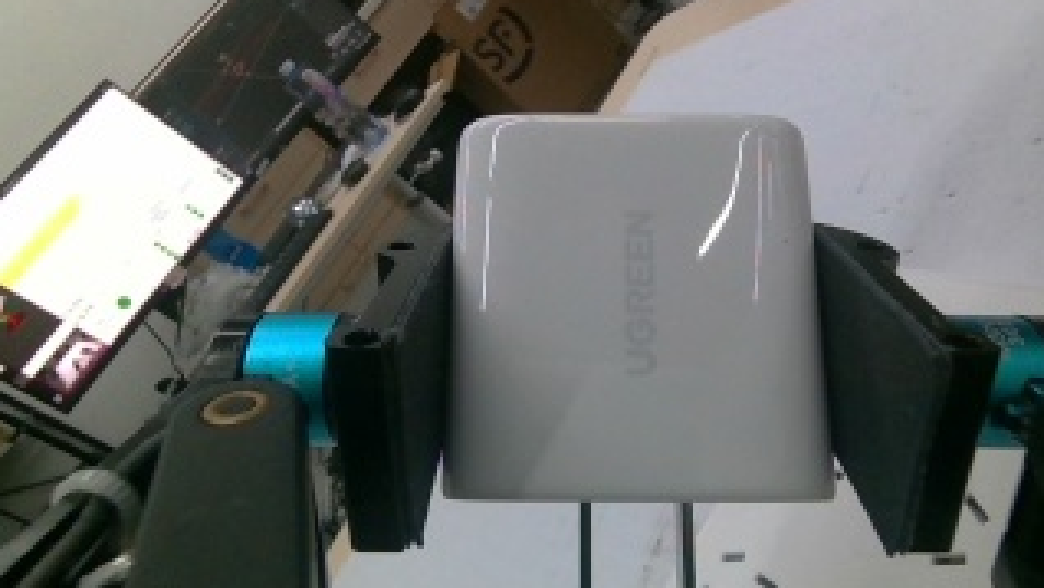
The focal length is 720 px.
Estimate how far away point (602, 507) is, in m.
0.30
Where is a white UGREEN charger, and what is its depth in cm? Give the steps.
Position in the image: (638, 385)
Opposite edges: (454, 308), (815, 308)
Span in the image = 815 - 454 = 361 px
Physical span ≈ 4.2 cm
Depth = focal length * physical span / span in the image = 720 * 4.2 / 361 = 8.4 cm
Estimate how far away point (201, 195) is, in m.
1.58
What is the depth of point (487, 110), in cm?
270.2
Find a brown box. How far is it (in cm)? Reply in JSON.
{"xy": [543, 47], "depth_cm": 261.3}
